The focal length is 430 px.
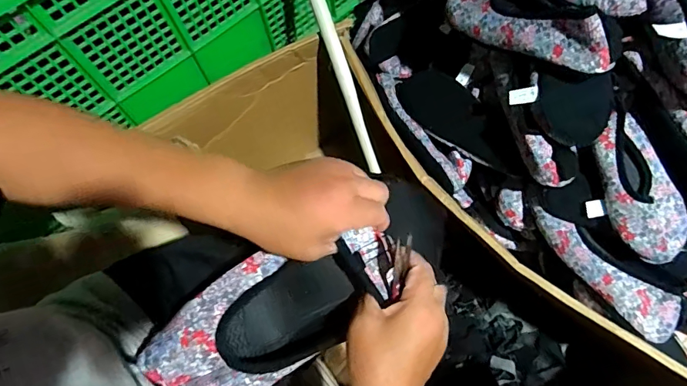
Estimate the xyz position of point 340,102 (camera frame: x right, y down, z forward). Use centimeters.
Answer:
(-0.4, -15.5, 74.5)

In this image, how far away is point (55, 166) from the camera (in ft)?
1.04

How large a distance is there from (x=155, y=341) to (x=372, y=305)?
0.19 metres

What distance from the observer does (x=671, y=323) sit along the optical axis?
53.7 cm

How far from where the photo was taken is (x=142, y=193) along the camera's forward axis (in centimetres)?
32.3

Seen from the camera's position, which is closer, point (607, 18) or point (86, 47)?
point (607, 18)

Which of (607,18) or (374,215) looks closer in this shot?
(374,215)

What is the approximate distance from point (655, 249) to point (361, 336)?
1.449ft

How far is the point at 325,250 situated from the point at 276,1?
0.58 metres

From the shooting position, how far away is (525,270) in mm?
569

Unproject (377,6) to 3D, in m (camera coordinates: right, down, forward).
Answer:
(0.063, -0.343, 0.795)

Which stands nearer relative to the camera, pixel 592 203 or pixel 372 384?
pixel 372 384

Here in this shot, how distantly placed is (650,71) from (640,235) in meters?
0.21

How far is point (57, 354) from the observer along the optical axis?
27.4 cm

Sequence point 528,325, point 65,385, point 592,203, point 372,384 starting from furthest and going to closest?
point 528,325
point 592,203
point 372,384
point 65,385

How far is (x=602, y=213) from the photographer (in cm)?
56.8

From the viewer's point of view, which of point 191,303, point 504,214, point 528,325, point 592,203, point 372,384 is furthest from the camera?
point 528,325

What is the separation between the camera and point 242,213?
0.33 meters

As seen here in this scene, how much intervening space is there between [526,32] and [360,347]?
0.46 metres

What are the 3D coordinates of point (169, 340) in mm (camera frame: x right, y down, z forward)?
(-144, 123, 366)

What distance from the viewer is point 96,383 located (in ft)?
0.93

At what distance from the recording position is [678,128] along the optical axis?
20.56 inches

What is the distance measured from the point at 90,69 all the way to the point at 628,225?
75.3 cm
